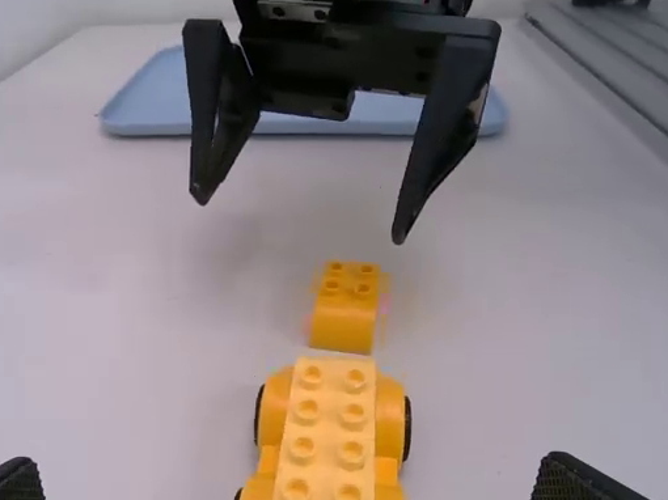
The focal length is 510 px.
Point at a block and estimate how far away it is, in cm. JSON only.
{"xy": [343, 308], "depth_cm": 25.5}
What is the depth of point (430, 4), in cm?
20.8
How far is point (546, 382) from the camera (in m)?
0.242
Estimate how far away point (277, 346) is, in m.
0.265
